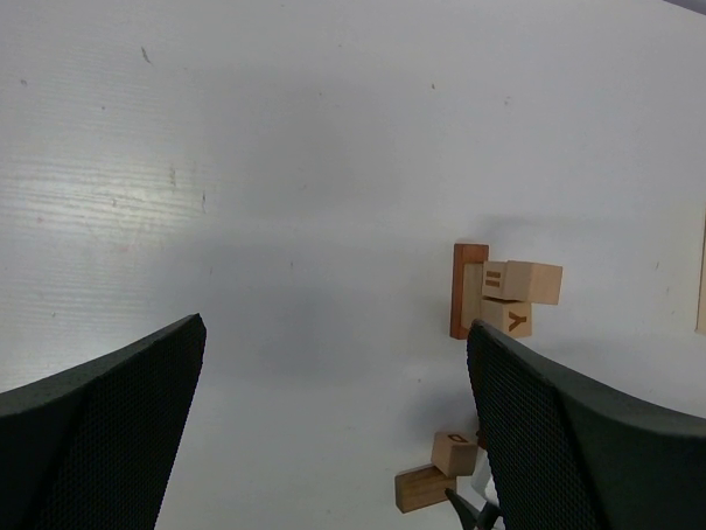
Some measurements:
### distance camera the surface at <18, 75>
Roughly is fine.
303 millimeters

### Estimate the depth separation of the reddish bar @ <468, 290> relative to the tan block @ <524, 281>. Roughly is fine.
68 millimeters

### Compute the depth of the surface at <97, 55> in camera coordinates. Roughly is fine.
318 millimeters

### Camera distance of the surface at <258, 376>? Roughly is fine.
374 millimeters

